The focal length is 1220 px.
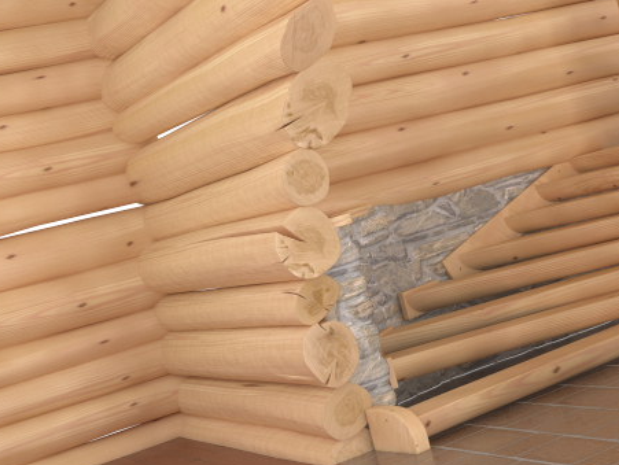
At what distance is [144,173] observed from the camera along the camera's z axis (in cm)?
1009

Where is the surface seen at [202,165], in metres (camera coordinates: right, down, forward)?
(-0.76, -0.49, 8.92)

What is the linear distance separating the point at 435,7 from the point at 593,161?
73.3 inches

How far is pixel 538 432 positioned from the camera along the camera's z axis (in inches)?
280

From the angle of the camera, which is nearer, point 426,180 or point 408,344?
point 408,344

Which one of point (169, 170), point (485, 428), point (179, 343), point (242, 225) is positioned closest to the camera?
point (485, 428)

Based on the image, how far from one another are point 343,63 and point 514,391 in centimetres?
294

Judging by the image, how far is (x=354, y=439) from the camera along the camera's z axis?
7.89m

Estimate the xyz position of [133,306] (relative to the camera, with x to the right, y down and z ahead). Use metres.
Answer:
(-1.45, 0.61, 10.52)

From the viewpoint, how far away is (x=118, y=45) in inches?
396

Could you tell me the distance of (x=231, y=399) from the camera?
369 inches

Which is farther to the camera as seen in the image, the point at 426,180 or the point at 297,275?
the point at 426,180

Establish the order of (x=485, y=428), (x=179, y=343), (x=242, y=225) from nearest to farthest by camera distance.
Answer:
(x=485, y=428) < (x=242, y=225) < (x=179, y=343)

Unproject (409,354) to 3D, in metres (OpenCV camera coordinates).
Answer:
(0.68, 0.82, 8.27)

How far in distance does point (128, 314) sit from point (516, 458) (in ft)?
15.6

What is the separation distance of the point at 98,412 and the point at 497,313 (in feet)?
11.5

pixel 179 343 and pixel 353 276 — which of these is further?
pixel 179 343

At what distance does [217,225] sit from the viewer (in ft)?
30.1

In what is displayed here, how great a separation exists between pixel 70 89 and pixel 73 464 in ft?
9.97

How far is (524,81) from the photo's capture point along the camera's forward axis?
32.9ft

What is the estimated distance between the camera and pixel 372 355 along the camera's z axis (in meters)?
8.02

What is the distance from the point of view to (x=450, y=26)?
986 centimetres

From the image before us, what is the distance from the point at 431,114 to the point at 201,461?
10.4 ft
